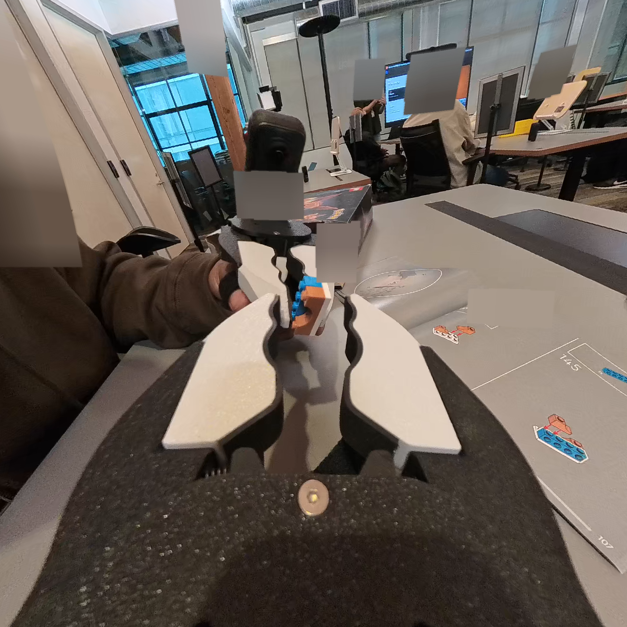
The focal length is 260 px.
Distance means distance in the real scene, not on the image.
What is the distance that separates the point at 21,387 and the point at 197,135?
5849mm

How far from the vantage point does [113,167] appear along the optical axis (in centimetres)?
262.3

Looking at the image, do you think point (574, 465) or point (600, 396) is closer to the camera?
point (574, 465)

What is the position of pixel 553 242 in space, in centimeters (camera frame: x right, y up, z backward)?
(34.6, 10.3, -37.9)

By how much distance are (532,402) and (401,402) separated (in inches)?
6.69

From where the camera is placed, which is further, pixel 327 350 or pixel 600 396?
pixel 327 350

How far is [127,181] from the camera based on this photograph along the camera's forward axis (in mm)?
2803

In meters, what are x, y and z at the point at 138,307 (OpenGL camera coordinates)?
(-0.220, 0.008, -0.331)

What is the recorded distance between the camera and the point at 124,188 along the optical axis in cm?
274.3

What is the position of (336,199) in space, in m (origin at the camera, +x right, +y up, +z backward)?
(0.047, 0.232, -0.536)

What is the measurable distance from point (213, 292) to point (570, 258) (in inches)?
17.46

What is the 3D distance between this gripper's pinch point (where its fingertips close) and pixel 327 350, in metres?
0.143

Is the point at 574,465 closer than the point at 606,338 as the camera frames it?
Yes

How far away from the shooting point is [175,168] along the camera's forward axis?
1.545m

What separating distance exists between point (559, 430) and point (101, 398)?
0.402 meters

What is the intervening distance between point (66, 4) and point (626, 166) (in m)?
5.598

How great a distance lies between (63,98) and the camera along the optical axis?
7.433 ft

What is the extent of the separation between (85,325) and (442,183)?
228.9cm

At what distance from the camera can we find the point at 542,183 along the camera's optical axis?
3.313m

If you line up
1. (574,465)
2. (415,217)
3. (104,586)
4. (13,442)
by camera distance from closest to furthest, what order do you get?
(104,586), (574,465), (13,442), (415,217)

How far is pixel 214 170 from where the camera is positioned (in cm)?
255.0

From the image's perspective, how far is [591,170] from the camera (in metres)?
2.835

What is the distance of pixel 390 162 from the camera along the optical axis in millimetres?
3836

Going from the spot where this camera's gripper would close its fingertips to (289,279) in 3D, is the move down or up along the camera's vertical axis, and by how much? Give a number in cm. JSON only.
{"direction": "up", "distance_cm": 2.3}

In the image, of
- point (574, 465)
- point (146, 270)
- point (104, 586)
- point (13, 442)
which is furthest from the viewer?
point (146, 270)

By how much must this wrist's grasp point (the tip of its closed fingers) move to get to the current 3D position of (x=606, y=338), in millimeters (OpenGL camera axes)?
(252, -30, -81)

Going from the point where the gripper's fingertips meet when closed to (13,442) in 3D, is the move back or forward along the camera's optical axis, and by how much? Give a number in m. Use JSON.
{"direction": "forward", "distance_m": 0.070}
